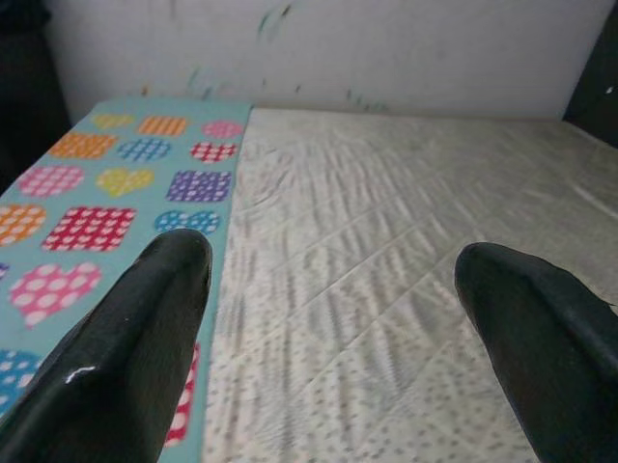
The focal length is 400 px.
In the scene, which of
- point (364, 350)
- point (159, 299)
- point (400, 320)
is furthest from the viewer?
point (400, 320)

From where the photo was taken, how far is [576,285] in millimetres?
72

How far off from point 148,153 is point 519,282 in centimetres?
99.7

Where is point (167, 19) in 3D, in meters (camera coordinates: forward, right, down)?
(1.167, -0.432, -0.626)

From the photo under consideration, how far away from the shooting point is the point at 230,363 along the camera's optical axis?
19.73 inches

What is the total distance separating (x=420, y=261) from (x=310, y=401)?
0.33 metres

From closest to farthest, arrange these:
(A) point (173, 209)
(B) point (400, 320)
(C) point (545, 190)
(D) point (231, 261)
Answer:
(B) point (400, 320) → (D) point (231, 261) → (A) point (173, 209) → (C) point (545, 190)

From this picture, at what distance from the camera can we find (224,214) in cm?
77.7

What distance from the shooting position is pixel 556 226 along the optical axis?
83.9 cm

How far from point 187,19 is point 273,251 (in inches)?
34.41

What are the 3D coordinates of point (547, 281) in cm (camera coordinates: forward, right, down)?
(7.4, 4.3, 0.9)

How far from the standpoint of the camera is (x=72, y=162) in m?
0.89

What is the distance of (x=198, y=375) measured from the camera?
1.578ft

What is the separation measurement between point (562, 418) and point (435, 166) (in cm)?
102.7

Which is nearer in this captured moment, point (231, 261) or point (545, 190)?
point (231, 261)

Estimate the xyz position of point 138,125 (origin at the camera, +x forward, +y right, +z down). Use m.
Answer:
(1.072, -0.474, -0.286)

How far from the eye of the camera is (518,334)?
7.8 cm

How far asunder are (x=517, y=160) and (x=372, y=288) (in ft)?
2.43

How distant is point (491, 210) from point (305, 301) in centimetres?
50.6

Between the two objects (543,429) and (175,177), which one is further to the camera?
(175,177)

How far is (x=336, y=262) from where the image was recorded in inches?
26.77

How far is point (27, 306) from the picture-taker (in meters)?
0.56

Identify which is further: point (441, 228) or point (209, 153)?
point (209, 153)
